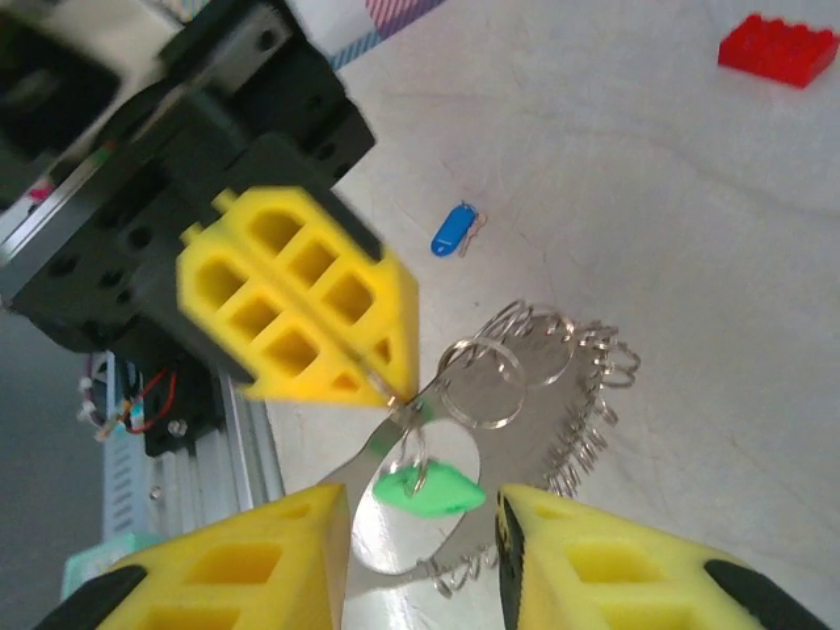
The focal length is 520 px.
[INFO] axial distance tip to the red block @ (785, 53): 32.1 centimetres
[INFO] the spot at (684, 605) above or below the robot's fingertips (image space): Below
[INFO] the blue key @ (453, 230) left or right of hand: Right
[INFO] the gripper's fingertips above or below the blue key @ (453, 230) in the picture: Below
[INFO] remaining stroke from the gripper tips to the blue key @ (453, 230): 31.9 centimetres
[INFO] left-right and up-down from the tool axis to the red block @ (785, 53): Right: 24.7 centimetres / up: 8.0 centimetres
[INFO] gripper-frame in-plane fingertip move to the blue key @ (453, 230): Right: 2.7 centimetres / down: 4.4 centimetres
